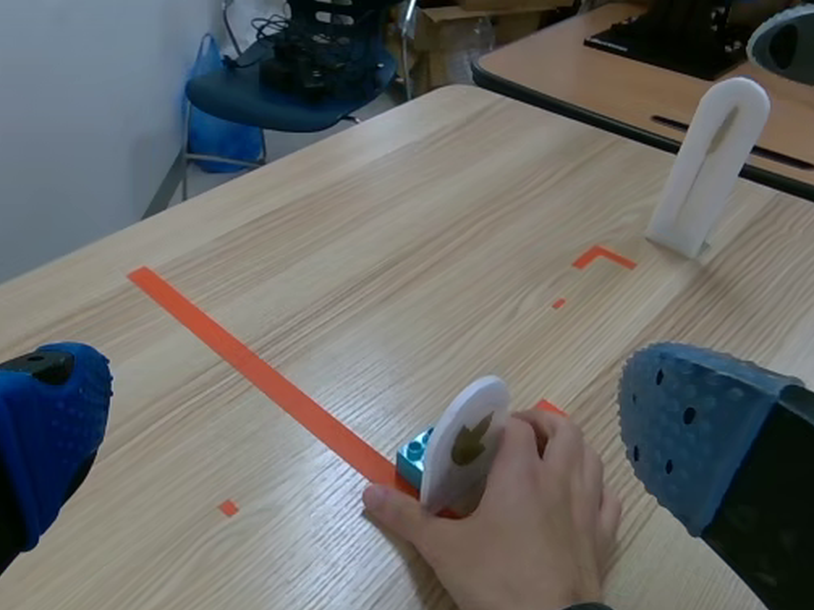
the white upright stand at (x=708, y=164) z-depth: 502 millimeters
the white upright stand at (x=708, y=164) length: 147 millimeters
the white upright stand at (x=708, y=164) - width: 47 millimeters
